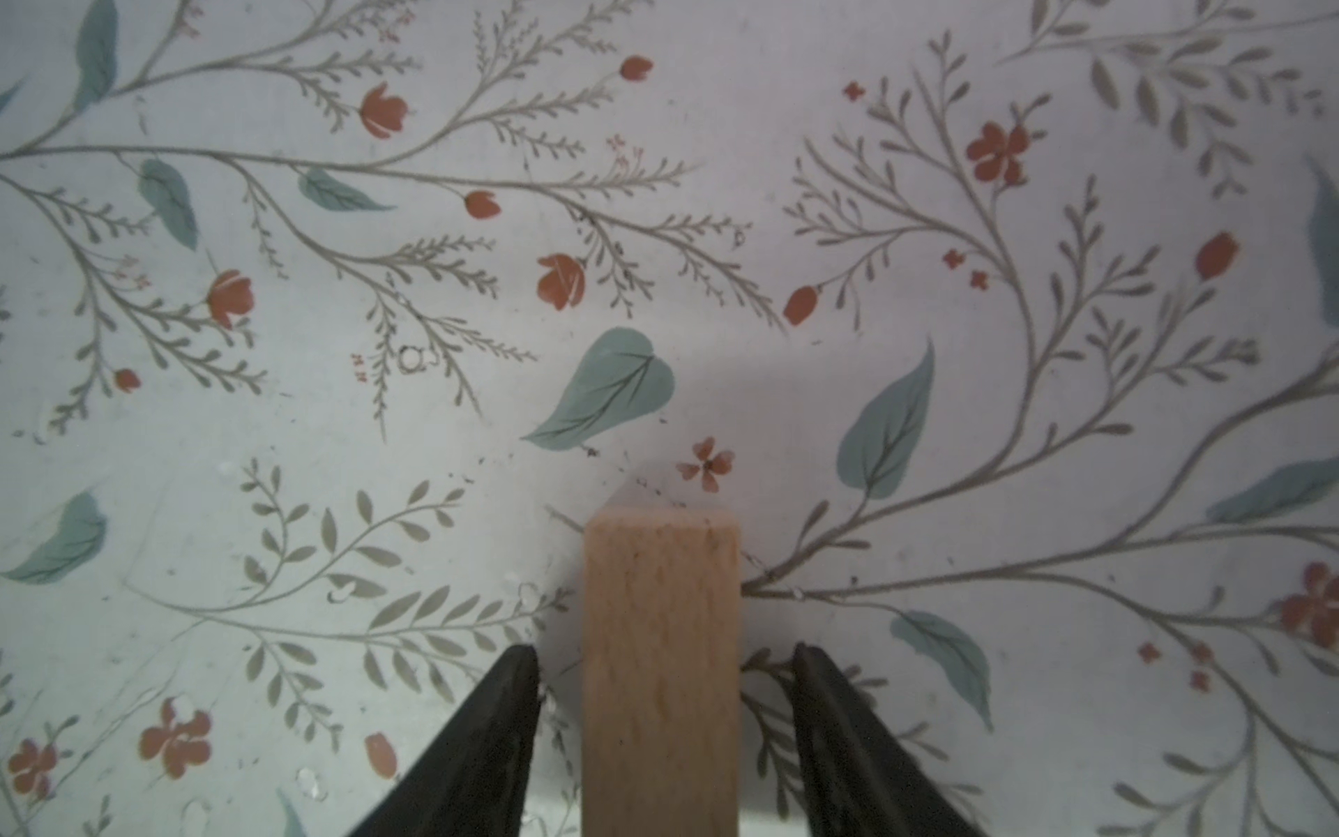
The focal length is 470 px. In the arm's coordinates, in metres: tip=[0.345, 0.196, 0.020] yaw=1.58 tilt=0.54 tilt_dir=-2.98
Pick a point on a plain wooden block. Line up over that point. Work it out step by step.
Plain wooden block: at (662, 556)
Spot straight below the gripper: (659, 675)
Error right in the image ≈ 0.001 m
Error up in the image ≈ 0.024 m
Image right, in the arm's axes = (cos(yaw), sin(yaw)) = (cos(1.58), sin(1.58)) = (-0.009, 1.000)
Image up, in the arm's axes = (-sin(yaw), cos(yaw)) = (-1.000, -0.009)
Move = error right * image right + error up * image up = 0.001 * (-0.009, 1.000) + 0.024 * (-1.000, -0.009) = (-0.024, 0.001) m
Goal = tip + move = (0.345, 0.196) + (-0.024, 0.001) = (0.321, 0.197) m
Length of the move = sqrt((-0.024)^2 + 0.001^2) = 0.024 m
Already lined up (within 0.02 m)? 0.024 >= 0.02, so no
